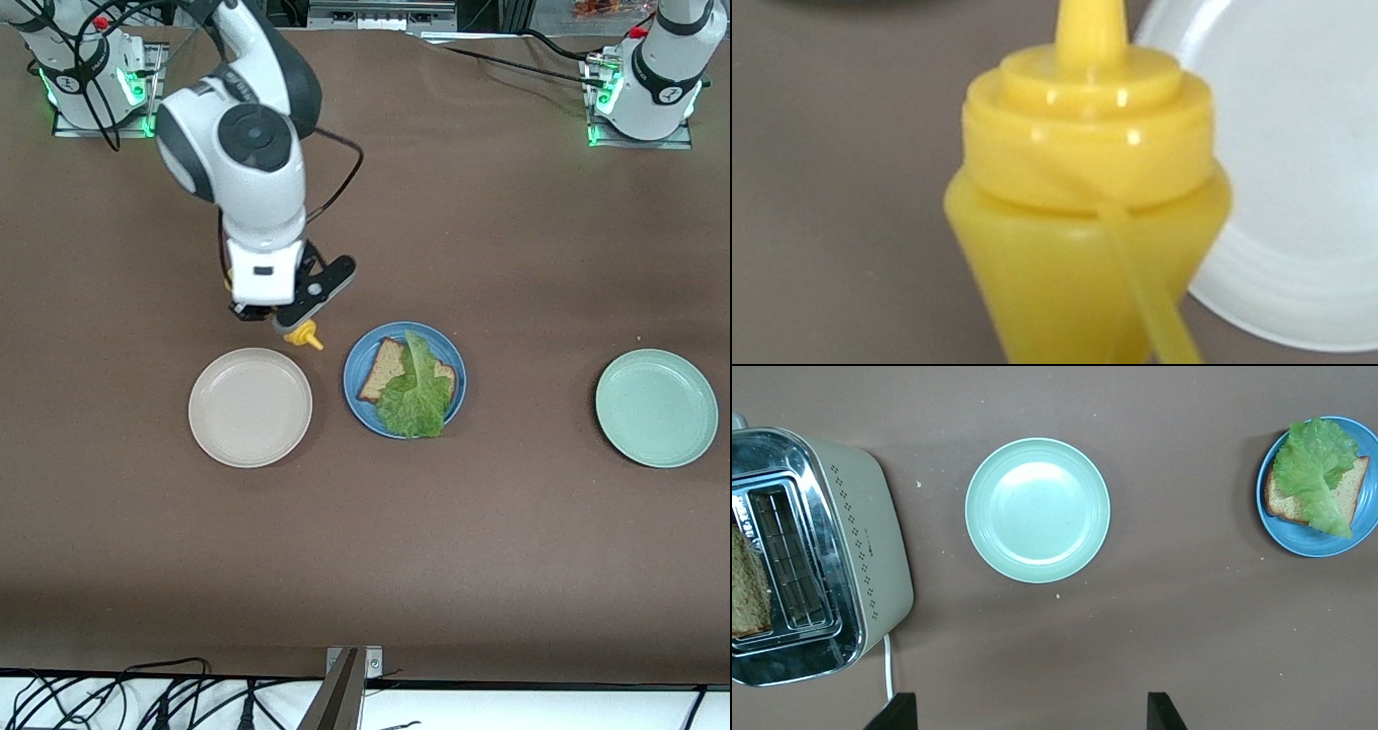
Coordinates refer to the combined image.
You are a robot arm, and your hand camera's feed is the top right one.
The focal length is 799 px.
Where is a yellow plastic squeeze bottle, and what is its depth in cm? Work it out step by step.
Pixel: (1082, 202)
Edge pixels: (978, 289), (1227, 216)
Size in pixels = √((1227 - 978)² + (289 - 216)²) = 259 px
Real size ≈ 3.9 cm
Depth = focal length × real size / size in pixels = 799 × 3.9 / 259 = 12.0 cm
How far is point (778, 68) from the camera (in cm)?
32.2
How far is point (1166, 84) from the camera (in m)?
0.121
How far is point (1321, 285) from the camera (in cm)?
35.0
